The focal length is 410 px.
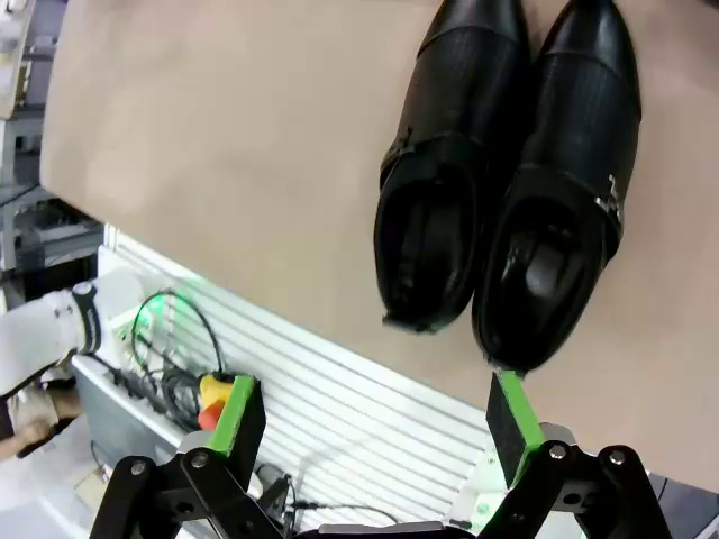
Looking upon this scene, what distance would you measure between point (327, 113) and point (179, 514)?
12.52 inches

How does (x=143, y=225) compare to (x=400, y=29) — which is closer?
(x=400, y=29)

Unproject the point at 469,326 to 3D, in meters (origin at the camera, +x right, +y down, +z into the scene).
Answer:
(0.088, 0.040, 0.322)

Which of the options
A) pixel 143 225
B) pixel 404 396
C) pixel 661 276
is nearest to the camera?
pixel 661 276

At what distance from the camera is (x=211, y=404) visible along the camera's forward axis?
1.912 ft

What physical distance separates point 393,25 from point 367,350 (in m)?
0.285

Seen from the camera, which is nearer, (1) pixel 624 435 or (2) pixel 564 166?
(2) pixel 564 166

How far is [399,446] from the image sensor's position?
0.545 metres

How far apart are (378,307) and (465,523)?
1.222 feet

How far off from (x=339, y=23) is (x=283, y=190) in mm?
163

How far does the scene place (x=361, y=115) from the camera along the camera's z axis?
32.1cm

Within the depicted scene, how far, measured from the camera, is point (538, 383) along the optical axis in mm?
307

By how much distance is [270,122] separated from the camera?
35.9 cm

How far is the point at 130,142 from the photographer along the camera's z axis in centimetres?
45.3

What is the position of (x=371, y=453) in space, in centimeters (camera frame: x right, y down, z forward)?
(1.6, 26.1, 56.8)

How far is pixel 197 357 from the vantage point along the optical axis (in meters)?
0.681

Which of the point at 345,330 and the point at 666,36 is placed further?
the point at 345,330

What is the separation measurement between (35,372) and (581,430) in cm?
73.6

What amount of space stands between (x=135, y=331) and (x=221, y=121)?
0.481 metres

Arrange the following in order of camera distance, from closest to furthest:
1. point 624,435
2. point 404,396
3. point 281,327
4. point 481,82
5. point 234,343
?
point 481,82
point 624,435
point 404,396
point 281,327
point 234,343

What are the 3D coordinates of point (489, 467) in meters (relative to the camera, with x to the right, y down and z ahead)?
(0.170, 0.251, 0.480)

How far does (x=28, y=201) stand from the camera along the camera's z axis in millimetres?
1225

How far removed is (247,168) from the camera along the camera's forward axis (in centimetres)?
38.1
